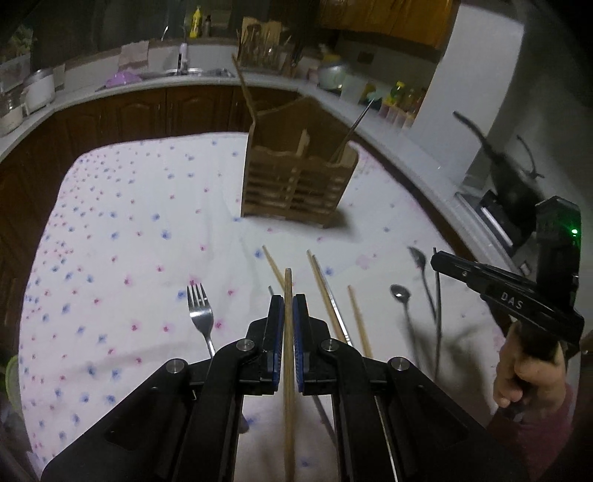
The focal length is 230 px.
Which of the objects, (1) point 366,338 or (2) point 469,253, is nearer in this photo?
(1) point 366,338

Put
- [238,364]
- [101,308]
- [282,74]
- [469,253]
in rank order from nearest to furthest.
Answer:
[238,364]
[101,308]
[469,253]
[282,74]

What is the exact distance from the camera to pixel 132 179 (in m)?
0.347

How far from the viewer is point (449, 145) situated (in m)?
0.659

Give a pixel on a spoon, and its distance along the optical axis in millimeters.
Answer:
[401, 300], 302 millimeters

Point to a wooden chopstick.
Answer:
(288, 356)

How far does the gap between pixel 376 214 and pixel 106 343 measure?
0.486m

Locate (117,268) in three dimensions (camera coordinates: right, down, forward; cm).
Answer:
(-21.4, 3.2, 23.3)

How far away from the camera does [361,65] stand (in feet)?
4.031

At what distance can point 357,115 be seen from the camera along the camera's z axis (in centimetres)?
83.2

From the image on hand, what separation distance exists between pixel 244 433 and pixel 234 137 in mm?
562

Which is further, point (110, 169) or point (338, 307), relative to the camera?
point (110, 169)

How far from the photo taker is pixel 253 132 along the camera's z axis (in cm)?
26.0

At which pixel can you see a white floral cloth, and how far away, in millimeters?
[122,230], 272 millimeters

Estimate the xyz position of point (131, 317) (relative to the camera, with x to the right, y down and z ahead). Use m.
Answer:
(-0.170, 0.082, 0.202)

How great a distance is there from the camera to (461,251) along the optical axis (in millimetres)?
426

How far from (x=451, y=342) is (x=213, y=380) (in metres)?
0.367

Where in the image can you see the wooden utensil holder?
[296,185]

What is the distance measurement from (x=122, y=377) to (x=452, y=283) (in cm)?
52.8

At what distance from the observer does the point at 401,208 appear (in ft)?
1.548

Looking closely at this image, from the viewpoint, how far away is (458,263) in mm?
165

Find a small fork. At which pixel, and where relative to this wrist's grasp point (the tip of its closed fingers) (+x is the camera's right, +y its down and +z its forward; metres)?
[419, 257], offset (0.250, -0.009, 0.243)

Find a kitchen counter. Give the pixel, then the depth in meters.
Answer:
(148,81), 0.791 meters
